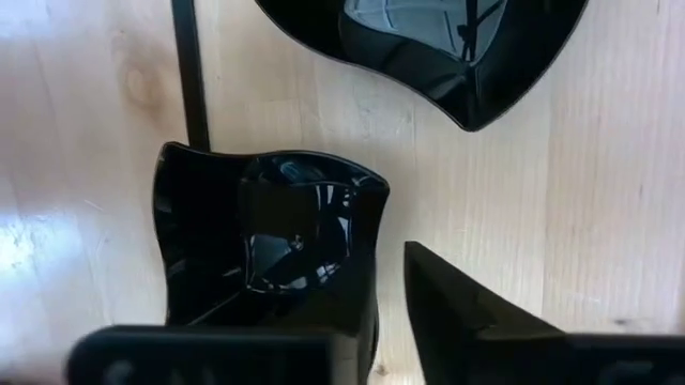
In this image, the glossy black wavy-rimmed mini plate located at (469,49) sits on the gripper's right.
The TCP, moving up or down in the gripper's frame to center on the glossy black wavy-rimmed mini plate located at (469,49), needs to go 6.1 cm up.
